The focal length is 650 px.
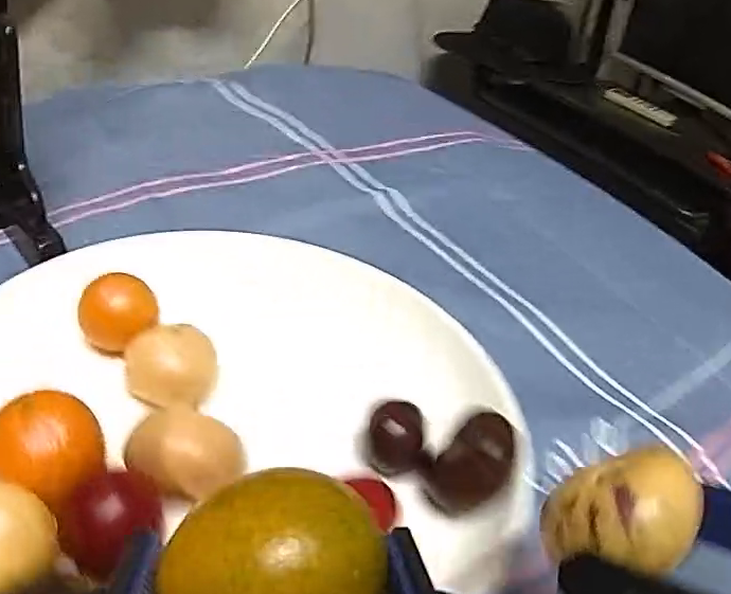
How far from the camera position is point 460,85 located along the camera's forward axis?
137.6 centimetres

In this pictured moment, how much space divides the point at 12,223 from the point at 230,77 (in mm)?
289

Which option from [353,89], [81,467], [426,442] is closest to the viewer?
[81,467]

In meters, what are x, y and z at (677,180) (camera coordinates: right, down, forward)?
(0.536, -0.209, 1.014)

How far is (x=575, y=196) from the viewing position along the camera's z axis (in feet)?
1.74

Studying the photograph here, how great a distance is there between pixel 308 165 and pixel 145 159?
11.7cm

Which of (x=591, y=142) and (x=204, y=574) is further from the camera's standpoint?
(x=591, y=142)

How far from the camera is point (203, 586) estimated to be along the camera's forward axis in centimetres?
9.4

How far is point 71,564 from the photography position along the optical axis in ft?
0.60

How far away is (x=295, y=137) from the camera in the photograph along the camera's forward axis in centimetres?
49.7

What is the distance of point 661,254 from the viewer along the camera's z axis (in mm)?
484

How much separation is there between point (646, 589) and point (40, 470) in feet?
0.62

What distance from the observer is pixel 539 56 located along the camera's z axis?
3.918 feet

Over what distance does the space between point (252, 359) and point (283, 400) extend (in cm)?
2.9

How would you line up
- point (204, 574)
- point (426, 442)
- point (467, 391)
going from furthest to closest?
point (467, 391) → point (426, 442) → point (204, 574)

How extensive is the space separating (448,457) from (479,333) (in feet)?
0.41

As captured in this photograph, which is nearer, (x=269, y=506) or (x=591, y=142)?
(x=269, y=506)

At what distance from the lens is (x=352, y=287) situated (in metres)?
0.33

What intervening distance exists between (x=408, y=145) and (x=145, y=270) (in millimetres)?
273

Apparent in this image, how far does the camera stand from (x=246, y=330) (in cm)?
31.8

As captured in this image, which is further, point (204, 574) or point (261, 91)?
point (261, 91)

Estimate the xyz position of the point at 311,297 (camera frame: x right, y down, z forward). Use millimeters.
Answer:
(-27, 0, 333)

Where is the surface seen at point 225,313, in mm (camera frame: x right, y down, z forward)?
(-70, 8, 322)
